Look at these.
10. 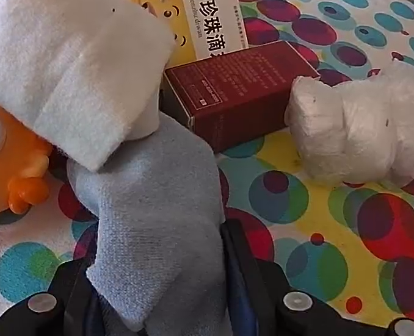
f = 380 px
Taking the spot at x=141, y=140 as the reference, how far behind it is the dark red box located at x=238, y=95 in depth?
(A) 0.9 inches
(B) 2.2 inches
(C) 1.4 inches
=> (C) 1.4 inches
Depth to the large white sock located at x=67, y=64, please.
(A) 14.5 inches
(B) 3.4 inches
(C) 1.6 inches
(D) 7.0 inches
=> (B) 3.4 inches
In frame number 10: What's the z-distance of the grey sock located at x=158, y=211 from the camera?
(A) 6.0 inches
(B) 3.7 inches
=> (B) 3.7 inches
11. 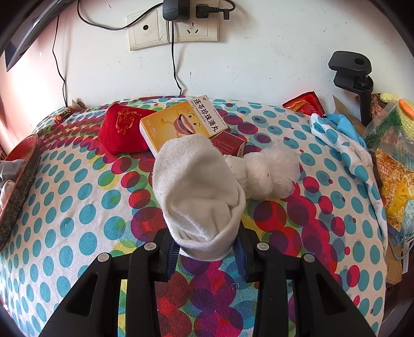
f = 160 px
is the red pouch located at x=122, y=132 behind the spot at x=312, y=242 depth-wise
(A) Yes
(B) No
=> (A) Yes
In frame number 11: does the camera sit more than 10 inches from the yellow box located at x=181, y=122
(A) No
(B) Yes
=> (A) No
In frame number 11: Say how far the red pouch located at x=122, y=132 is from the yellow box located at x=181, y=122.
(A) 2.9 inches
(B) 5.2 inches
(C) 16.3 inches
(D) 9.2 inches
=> (A) 2.9 inches
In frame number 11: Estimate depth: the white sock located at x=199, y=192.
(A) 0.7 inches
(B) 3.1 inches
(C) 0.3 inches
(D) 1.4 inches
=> (B) 3.1 inches
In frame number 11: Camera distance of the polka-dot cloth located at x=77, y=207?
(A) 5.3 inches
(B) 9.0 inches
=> (A) 5.3 inches
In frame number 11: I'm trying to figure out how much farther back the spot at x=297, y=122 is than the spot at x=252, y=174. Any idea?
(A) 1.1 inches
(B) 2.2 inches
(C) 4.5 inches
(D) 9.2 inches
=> (C) 4.5 inches
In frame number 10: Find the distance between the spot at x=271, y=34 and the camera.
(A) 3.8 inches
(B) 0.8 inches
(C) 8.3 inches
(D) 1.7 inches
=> (C) 8.3 inches
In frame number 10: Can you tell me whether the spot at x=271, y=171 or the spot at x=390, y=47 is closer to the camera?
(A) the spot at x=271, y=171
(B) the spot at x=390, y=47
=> (A) the spot at x=271, y=171
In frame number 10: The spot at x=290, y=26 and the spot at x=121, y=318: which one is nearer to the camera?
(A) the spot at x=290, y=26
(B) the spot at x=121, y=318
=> (B) the spot at x=121, y=318
